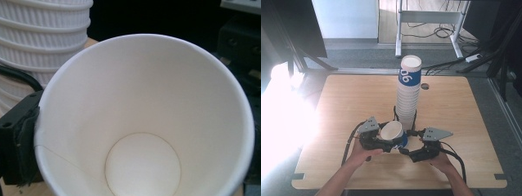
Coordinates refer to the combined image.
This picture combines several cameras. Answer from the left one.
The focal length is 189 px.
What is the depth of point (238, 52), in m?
0.155
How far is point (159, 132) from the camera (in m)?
0.127
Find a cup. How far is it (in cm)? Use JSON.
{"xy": [145, 130], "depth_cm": 13.4}
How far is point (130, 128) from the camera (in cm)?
13.5
